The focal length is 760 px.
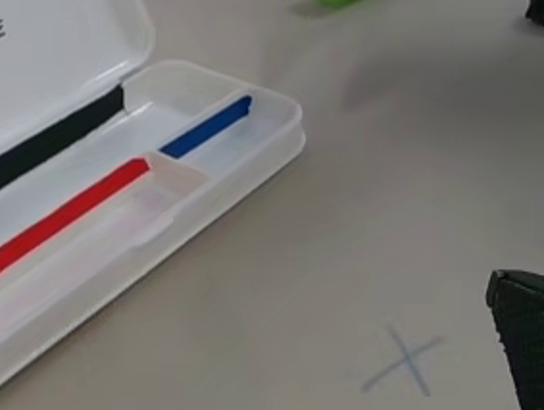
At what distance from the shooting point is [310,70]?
14.93 inches

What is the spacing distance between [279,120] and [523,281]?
226mm

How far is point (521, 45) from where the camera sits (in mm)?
390

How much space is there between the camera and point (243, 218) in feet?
0.96

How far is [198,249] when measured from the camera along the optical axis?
280 mm

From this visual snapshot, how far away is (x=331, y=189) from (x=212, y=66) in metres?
0.11

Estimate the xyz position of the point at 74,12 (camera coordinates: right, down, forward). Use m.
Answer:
(-0.082, -0.079, 0.312)

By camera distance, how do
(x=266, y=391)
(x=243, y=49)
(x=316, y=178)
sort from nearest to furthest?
(x=266, y=391) → (x=316, y=178) → (x=243, y=49)

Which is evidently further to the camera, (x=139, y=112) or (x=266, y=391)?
(x=139, y=112)

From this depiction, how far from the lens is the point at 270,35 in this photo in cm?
40.7

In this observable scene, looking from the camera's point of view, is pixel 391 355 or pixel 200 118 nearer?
pixel 391 355

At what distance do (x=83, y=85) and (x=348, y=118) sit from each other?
0.12m

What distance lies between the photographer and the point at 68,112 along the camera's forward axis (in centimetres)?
31.8

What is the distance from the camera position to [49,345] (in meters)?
0.24

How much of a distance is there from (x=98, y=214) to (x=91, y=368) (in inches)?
2.88

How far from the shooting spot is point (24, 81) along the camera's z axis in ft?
0.98

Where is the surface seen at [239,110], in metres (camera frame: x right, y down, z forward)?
(-0.015, -0.040, 0.329)

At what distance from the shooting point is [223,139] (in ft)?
1.06

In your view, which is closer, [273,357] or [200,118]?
[273,357]

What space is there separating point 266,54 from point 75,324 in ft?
0.64

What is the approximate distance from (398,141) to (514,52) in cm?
9.5

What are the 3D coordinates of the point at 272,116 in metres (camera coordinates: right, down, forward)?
(-0.001, -0.037, 0.323)

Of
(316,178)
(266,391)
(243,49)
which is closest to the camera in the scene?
(266,391)
